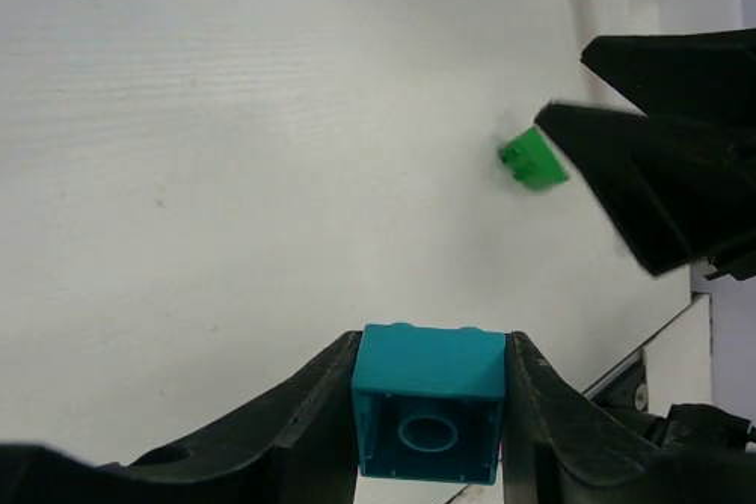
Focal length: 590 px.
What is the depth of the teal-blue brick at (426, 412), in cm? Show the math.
Real size ≈ 3.5 cm
Edge pixels: (422, 481), (433, 329)
Size in pixels = √((433 - 422)² + (481 - 329)²) = 152 px
Depth = focal length · real size / size in pixels = 590 · 3.5 / 152 = 13.6 cm
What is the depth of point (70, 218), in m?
0.249
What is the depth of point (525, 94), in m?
0.462
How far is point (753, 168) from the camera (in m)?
0.178
